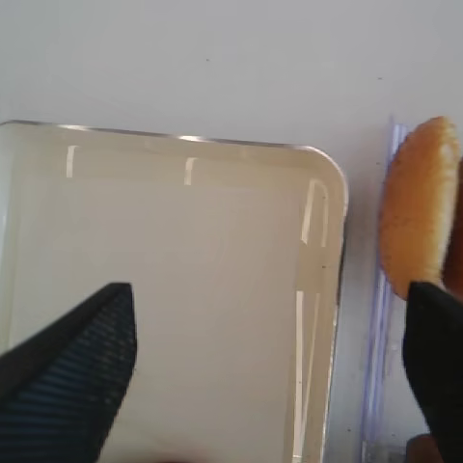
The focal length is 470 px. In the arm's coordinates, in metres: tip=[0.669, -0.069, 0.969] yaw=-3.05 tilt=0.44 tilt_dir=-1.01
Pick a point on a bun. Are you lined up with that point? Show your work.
Bun: at (417, 211)
Going straight down, the gripper lands at: (326, 260)
Error right in the image ~ 0.045 m
Error up in the image ~ 0.028 m
Image right, in the arm's axes = (cos(yaw), sin(yaw)) = (cos(-3.05), sin(-3.05)) = (-0.996, -0.091)
Image up, in the arm's axes = (-sin(yaw), cos(yaw)) = (0.091, -0.996)
Move = error right * image right + error up * image up = 0.045 * (-0.996, -0.091) + 0.028 * (0.091, -0.996) = (-0.042, -0.032) m
Goal = tip + move = (0.669, -0.069) + (-0.042, -0.032) = (0.627, -0.101) m
Length of the move = sqrt((-0.042)**2 + (-0.032)**2) = 0.053 m
Lined up (within 0.02 m)? 0.053 >= 0.02, so no
